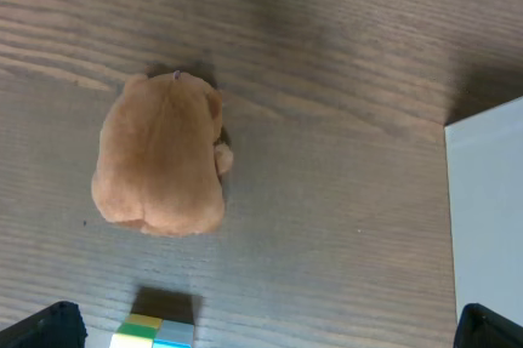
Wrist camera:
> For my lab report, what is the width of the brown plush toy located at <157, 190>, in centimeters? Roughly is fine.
9
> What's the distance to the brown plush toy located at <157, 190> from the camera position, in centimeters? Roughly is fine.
23
